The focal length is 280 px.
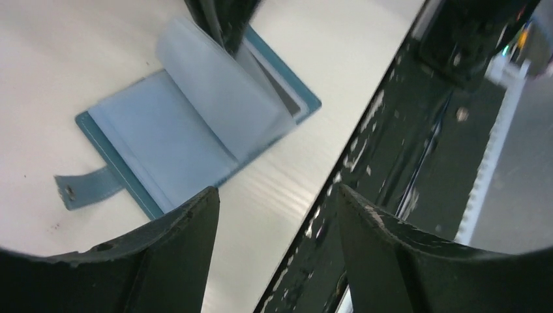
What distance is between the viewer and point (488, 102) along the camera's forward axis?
27.7 cm

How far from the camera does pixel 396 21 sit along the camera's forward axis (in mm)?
286

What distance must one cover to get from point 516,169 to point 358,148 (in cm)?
15.8

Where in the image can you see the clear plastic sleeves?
(222, 91)

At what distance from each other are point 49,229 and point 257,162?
146 millimetres

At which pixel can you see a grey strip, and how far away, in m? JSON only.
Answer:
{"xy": [291, 99], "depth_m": 0.232}

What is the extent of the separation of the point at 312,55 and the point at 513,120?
0.211m

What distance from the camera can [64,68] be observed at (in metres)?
0.212

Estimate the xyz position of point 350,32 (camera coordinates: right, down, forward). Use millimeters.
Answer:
(67, -121, 271)

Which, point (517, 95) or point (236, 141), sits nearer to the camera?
point (236, 141)

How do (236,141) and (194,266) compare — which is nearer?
(194,266)

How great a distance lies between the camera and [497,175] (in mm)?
256

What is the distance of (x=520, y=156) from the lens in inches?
10.51

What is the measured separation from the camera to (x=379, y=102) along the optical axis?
0.256 metres

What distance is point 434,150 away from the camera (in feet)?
0.824

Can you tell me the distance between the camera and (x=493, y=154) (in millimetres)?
262

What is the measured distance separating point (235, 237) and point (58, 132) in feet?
0.485

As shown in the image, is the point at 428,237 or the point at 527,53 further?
the point at 527,53

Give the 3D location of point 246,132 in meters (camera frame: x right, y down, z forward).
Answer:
(-0.024, -0.017, 0.192)
